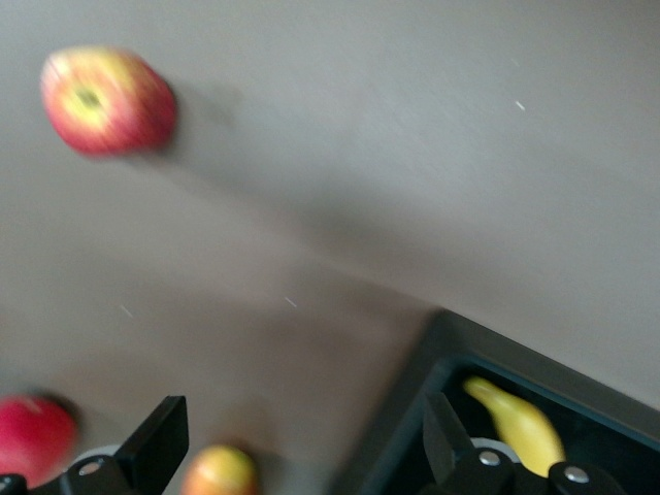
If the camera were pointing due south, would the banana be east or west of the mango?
West
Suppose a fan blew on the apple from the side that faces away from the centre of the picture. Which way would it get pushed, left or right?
Right
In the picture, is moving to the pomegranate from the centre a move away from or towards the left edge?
Towards
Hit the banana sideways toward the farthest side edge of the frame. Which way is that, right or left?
Left
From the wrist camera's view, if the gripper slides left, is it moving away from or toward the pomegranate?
Toward
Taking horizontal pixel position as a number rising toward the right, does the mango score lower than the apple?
No
